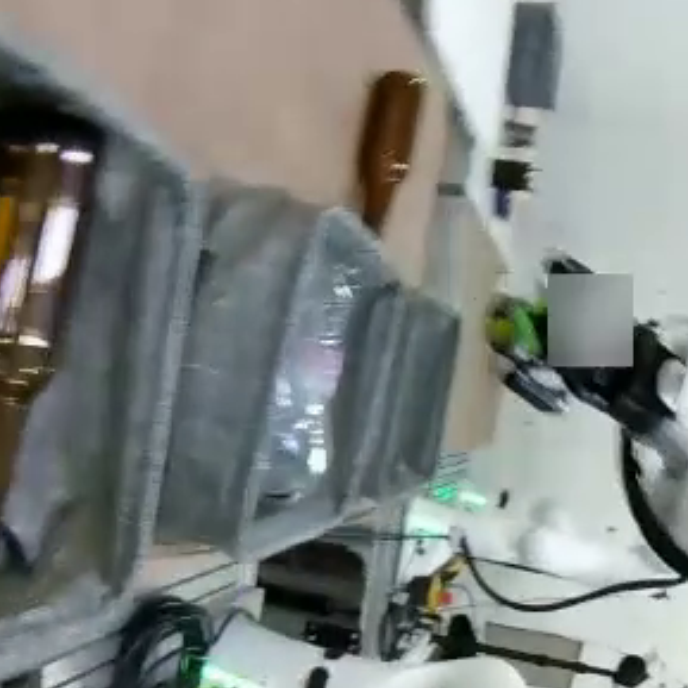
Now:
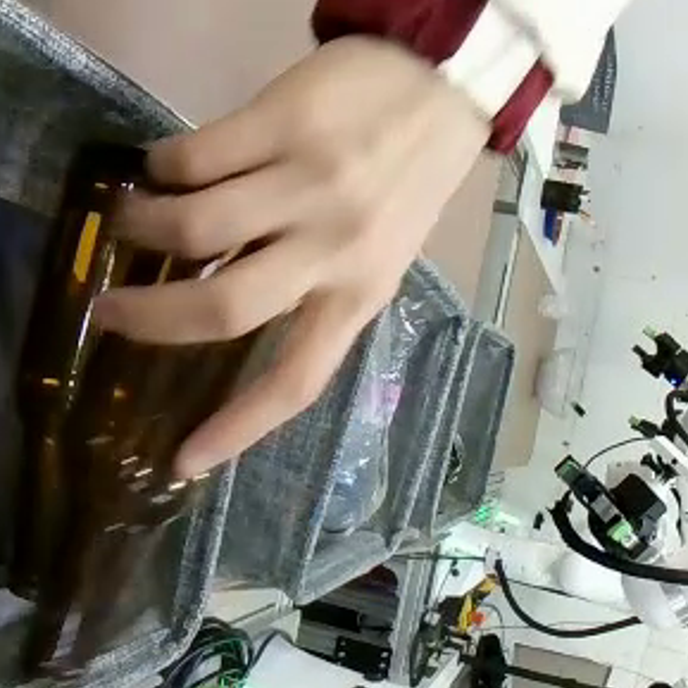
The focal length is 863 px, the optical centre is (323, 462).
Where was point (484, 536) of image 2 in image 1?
[447, 514]
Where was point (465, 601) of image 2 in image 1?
[433, 580]
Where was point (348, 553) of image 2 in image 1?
[296, 517]
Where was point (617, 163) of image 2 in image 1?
[568, 141]
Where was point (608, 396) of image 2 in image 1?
hidden
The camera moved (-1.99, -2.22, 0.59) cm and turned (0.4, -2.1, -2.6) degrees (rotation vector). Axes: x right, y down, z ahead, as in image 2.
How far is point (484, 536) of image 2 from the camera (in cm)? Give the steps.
Match in image 1: (447, 514)
Lens distortion: small
With the camera's turn undone = (447, 514) rotated by (-0.4, 2.1, 2.6) degrees = (477, 527)
Parallax in y = 527 - 536 = -9 px, too small to triangulate
Depth by eye ≈ 232.2 cm
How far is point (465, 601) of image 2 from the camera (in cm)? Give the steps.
Match in image 1: (433, 580)
Lens distortion: small
With the camera's turn undone = (433, 580) rotated by (-0.4, 2.1, 2.6) degrees = (460, 592)
Parallax in y = 592 - 601 = -9 px, too small to triangulate
Depth by eye ≈ 244.9 cm
